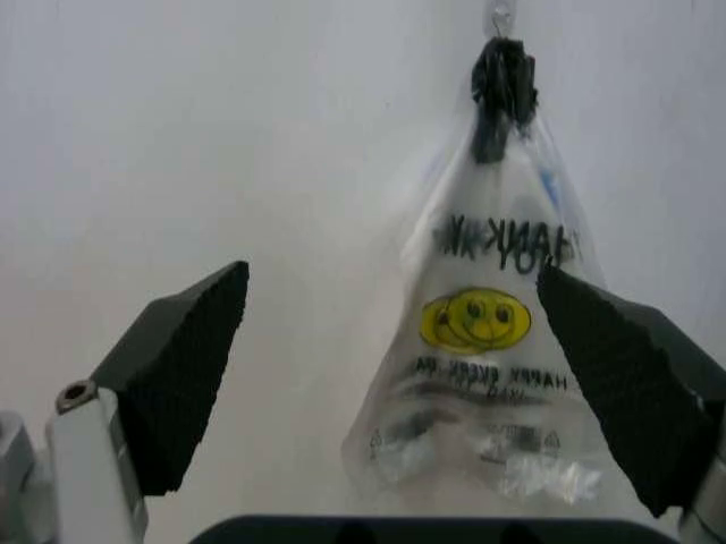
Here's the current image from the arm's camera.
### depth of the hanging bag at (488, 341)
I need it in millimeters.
about 480 millimeters

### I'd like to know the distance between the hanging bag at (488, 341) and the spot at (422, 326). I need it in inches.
about 3.4 inches

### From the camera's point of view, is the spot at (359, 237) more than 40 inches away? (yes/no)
no

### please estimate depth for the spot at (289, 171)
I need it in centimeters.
about 43.1 centimeters

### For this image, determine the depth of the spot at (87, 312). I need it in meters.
about 0.421 meters

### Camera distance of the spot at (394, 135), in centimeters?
about 44.3 centimeters

